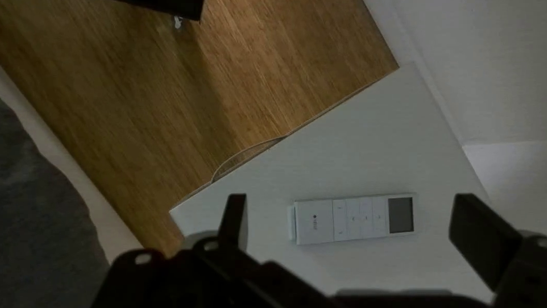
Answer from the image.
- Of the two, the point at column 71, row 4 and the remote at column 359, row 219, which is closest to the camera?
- In the comparison between the point at column 71, row 4 and the remote at column 359, row 219, the closer to the camera is the remote at column 359, row 219.
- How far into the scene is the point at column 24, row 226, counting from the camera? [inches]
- From the lens, the point at column 24, row 226 is about 21.1 inches away.
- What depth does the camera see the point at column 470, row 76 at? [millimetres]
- The point at column 470, row 76 is at a depth of 856 millimetres.
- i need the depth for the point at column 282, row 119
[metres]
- From the viewpoint of this photo, the point at column 282, row 119 is 1.036 metres away.
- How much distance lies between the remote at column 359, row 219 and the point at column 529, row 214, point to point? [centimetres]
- Going straight from the remote at column 359, row 219 to the point at column 529, row 214 covers 42.3 centimetres.
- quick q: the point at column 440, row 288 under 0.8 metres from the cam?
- yes
